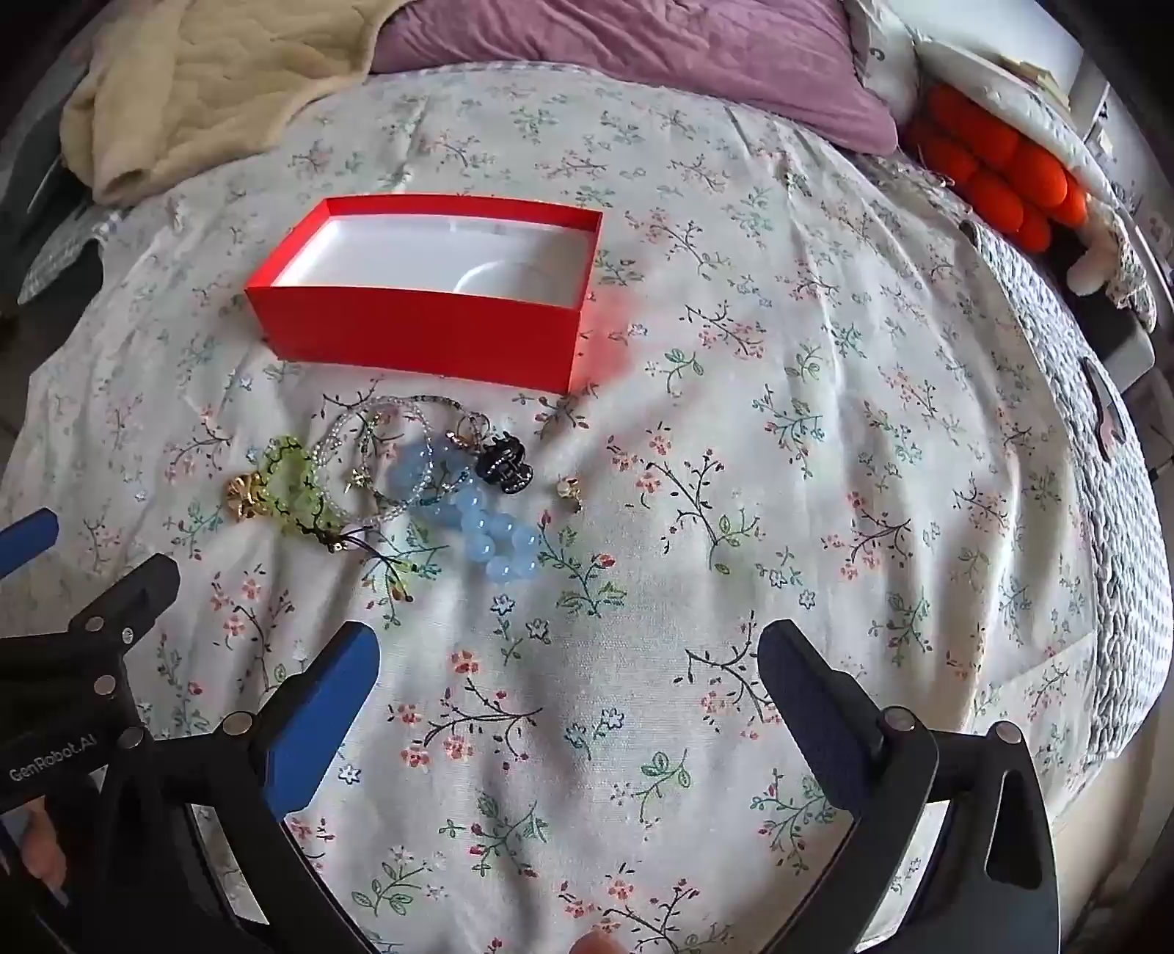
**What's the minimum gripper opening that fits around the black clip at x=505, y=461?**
2.6cm

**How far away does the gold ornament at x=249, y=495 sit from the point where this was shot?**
18.1cm

